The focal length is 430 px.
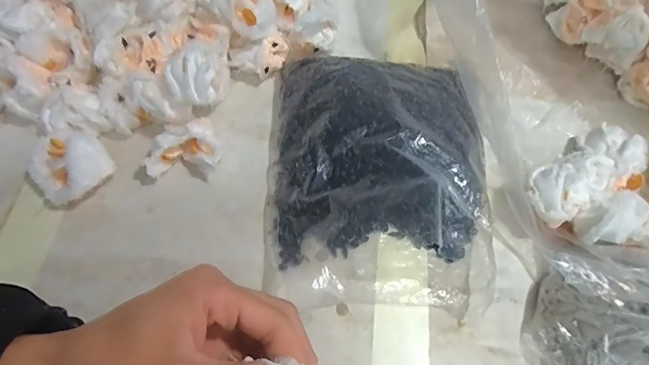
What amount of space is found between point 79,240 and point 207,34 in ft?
0.710

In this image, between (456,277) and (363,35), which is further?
(363,35)

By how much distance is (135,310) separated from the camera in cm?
21.4

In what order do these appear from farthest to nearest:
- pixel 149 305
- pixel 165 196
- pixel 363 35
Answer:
pixel 363 35 → pixel 165 196 → pixel 149 305

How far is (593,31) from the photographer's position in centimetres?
44.6

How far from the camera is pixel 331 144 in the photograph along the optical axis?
0.365 meters

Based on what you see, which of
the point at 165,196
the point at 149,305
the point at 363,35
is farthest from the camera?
the point at 363,35

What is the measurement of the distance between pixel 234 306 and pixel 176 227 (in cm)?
16.5

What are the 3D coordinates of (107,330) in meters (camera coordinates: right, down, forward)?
(-0.106, 0.072, 0.208)

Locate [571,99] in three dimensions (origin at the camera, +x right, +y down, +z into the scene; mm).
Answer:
(263, -88, 455)

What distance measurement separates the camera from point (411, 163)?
330mm

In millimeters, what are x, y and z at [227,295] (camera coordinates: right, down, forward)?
(-51, 59, 222)

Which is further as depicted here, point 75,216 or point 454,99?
point 454,99

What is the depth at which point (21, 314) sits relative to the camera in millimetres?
234

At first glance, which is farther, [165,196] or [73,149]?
[165,196]

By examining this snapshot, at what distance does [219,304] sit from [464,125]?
270 millimetres

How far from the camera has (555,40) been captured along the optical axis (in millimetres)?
491

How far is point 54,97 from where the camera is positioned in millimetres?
373

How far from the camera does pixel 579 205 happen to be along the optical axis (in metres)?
0.356

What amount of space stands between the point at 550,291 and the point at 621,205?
0.095 meters

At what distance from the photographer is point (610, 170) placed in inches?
15.09

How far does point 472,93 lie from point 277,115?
0.184 m

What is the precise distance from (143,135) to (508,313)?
35.6cm
